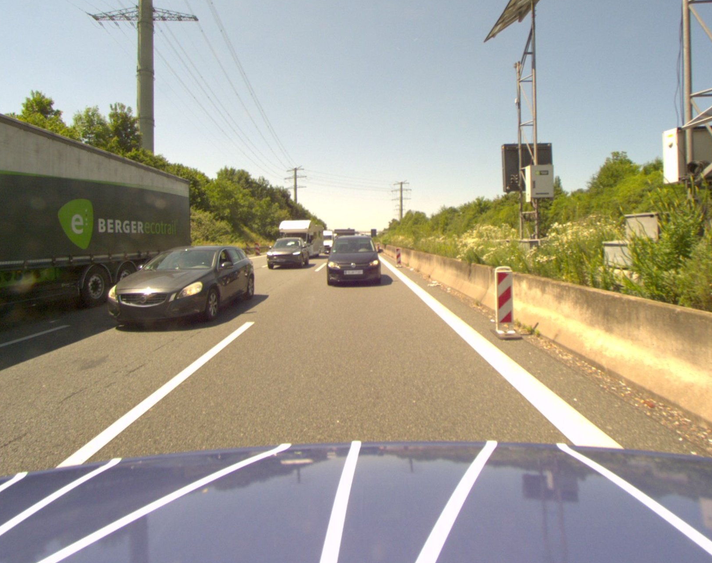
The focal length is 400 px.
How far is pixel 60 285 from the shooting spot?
30.6ft

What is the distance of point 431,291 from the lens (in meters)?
11.8

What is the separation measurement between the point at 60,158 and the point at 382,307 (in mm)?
7759

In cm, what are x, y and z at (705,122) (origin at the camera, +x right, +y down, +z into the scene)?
(357, -162, 393)

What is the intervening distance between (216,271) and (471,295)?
5779 mm

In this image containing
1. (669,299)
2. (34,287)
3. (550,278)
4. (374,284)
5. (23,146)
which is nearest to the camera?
(669,299)

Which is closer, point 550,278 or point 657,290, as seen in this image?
point 657,290

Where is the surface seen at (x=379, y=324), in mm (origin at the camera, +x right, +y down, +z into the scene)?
(449, 790, 7703)

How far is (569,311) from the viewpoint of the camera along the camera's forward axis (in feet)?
17.3

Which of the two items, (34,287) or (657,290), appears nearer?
(657,290)

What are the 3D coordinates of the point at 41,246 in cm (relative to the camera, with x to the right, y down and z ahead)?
(-625, -71, 794)

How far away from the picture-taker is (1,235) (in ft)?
23.3

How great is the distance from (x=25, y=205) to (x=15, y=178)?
0.52 meters

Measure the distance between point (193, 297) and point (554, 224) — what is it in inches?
2047

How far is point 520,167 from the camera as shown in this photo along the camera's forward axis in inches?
346

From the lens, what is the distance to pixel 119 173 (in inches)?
415

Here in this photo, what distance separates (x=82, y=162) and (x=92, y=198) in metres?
0.86

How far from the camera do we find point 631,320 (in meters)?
4.09

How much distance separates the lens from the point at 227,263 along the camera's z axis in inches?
366

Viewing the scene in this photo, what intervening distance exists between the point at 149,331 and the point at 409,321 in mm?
4917

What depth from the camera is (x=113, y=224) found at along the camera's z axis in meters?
10.3

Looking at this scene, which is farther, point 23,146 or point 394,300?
point 394,300

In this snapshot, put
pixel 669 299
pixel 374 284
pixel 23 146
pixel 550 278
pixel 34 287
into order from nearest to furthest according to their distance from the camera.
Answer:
pixel 669 299 → pixel 550 278 → pixel 23 146 → pixel 34 287 → pixel 374 284
